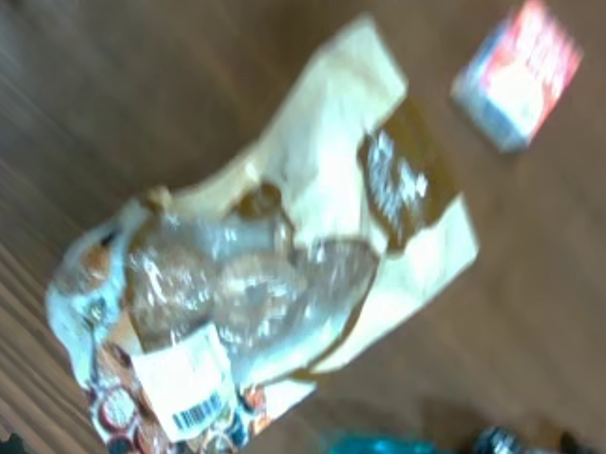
[request] Quick one: is the red packet at (509, 87) under 2.7 centimeters wide?
[reply] no
[request] I need the length of the red packet at (509, 87). In centimeters, please. Number only.
[reply] 8.2
[request] Where along the depth axis is the red packet at (509, 87), counting from the camera? In centimeters, please. Number only.
[reply] 35.7
